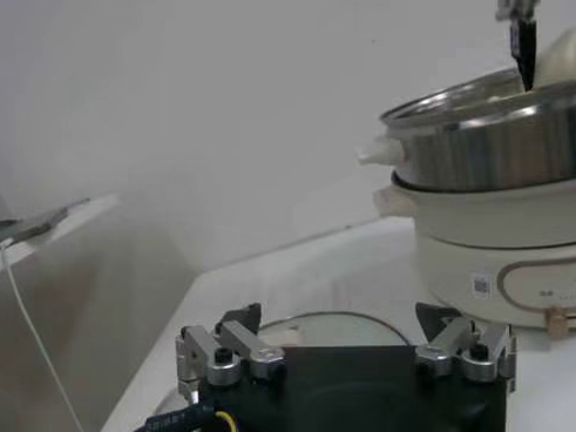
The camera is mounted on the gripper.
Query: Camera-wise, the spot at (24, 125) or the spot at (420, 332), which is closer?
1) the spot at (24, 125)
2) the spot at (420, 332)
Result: 2)
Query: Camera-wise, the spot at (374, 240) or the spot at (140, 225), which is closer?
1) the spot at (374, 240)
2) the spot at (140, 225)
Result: 1)
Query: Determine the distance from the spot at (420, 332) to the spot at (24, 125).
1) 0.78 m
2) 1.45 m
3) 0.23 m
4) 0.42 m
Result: 1)
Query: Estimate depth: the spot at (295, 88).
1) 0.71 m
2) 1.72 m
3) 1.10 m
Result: 1)
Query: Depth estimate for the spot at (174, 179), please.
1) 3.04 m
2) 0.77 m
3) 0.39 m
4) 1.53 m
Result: 2)
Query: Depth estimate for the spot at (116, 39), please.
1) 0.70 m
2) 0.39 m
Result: 1)
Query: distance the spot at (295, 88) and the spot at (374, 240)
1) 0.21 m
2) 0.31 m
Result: 2)
